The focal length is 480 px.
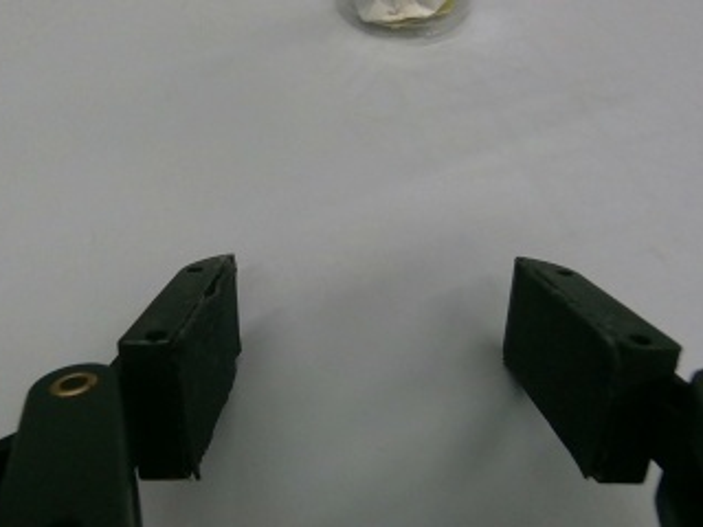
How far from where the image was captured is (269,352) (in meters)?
0.112

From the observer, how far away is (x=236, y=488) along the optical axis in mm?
97

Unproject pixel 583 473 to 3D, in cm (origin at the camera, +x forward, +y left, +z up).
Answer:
(7.2, -3.4, -3.1)

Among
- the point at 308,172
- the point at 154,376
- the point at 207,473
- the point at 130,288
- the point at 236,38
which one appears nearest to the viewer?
the point at 154,376

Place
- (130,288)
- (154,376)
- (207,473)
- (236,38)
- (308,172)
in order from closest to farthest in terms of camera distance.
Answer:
1. (154,376)
2. (207,473)
3. (130,288)
4. (308,172)
5. (236,38)

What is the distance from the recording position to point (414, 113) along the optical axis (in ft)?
0.503

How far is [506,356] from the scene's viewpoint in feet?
0.361

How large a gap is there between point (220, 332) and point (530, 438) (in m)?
0.070

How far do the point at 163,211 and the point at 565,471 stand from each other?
11.7 cm

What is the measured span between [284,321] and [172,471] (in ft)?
0.169

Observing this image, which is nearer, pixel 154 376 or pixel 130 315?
pixel 154 376

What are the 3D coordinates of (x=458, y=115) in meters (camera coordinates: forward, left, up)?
(0.153, -0.034, 0.047)

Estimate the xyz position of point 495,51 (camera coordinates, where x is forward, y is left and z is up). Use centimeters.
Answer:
(16.9, -5.0, 7.4)

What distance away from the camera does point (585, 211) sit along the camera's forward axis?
136 millimetres

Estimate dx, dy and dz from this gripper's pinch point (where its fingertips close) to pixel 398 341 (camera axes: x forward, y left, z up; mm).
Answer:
(1, -7, -11)

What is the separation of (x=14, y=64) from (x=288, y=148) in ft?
0.351

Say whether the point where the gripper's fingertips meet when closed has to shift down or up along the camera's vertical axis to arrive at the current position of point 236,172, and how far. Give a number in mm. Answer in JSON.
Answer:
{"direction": "up", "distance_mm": 34}

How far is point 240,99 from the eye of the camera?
0.154 meters

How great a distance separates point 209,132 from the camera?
0.481 ft

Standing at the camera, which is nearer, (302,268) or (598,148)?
(302,268)

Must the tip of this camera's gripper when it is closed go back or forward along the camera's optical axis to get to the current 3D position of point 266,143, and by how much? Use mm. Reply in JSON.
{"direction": "forward", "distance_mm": 31}

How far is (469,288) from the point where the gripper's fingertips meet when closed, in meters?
0.027

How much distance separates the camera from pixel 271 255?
0.410ft

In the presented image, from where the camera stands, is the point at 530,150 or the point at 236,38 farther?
the point at 236,38

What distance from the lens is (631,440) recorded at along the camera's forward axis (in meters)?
0.069

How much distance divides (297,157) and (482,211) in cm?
5.6

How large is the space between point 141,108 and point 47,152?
3.2 centimetres
